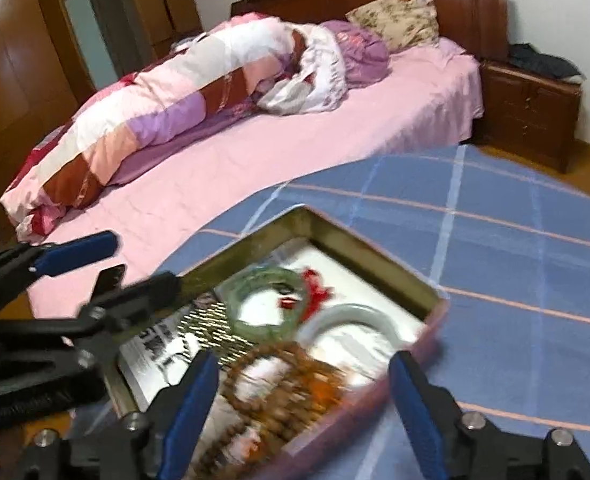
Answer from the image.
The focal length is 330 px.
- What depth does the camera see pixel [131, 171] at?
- 84.9 centimetres
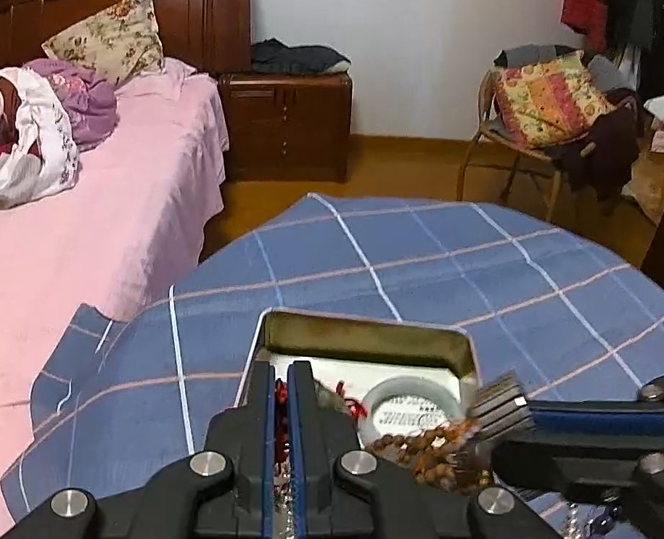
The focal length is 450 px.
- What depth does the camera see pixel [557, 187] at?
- 130.7 centimetres
